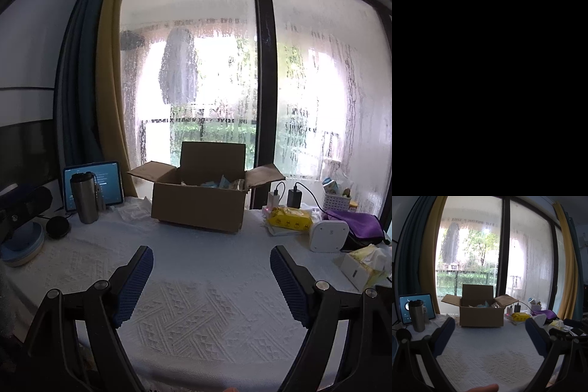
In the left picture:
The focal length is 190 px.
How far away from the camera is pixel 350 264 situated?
0.286 m

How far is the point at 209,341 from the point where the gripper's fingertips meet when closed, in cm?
21.3

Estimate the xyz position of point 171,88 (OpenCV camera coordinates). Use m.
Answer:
(-0.117, -0.465, 0.705)

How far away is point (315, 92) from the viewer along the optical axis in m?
0.559

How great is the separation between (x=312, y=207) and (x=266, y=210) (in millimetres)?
235

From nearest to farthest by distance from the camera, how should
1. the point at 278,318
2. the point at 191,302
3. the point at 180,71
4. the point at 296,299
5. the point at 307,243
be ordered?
the point at 296,299 < the point at 278,318 < the point at 191,302 < the point at 307,243 < the point at 180,71

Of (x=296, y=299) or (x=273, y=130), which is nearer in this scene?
(x=296, y=299)

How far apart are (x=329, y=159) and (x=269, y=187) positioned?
31.3 cm

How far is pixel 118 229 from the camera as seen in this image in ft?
1.742

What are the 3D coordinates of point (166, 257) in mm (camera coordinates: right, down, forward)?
(-73, 148, 426)

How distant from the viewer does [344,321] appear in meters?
0.196

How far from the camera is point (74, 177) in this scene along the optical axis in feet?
1.639

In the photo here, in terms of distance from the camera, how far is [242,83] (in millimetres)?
646

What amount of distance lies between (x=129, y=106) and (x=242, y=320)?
2.938ft

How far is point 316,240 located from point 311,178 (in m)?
0.418

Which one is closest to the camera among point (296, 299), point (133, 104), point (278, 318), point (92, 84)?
point (296, 299)

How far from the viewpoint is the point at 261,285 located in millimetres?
332

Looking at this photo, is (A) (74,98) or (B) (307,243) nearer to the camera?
(B) (307,243)

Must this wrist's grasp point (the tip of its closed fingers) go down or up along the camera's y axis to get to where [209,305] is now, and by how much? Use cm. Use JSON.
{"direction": "down", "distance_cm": 16.2}

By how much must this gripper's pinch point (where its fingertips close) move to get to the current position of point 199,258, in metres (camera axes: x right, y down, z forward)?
(-0.004, 0.112, 0.295)

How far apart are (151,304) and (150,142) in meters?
0.697

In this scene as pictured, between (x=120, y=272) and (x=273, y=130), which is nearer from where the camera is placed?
(x=120, y=272)

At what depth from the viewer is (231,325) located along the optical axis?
0.817ft

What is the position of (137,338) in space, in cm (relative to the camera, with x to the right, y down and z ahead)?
(-10.1, 22.8, 22.2)

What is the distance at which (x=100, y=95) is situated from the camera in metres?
0.567

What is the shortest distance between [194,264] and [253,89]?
68.5 cm

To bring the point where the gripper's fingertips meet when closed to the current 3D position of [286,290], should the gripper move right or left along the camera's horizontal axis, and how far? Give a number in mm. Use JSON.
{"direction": "right", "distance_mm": 36}
